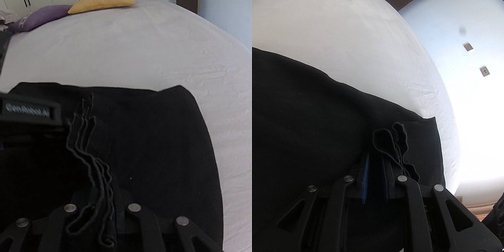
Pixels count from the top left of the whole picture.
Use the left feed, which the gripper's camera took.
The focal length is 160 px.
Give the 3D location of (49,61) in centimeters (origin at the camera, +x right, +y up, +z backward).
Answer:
(-18.9, 17.2, -35.3)

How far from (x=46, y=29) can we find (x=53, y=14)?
216 millimetres

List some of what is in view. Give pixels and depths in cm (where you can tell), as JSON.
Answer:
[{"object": "purple pillow", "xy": [43, 17], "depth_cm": 64.7}, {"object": "white bed sheet", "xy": [151, 48]}, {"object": "yellow pillow", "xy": [102, 1], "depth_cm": 68.7}]

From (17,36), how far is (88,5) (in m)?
0.442

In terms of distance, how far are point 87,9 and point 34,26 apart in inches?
12.23

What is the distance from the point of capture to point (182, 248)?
0.163ft

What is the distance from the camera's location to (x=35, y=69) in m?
0.338

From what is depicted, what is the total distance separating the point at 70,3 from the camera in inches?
58.75

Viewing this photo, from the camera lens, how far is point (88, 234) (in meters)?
0.058

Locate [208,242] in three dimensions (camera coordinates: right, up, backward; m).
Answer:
(0.041, -0.051, -0.051)

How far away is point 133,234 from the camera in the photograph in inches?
2.50

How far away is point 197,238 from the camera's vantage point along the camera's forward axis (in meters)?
0.055

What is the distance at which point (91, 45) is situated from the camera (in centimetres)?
38.0

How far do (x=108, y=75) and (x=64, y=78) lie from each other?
0.294 ft

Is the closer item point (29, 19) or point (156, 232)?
point (156, 232)

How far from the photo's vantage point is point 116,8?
706mm

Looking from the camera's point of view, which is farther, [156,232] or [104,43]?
[104,43]
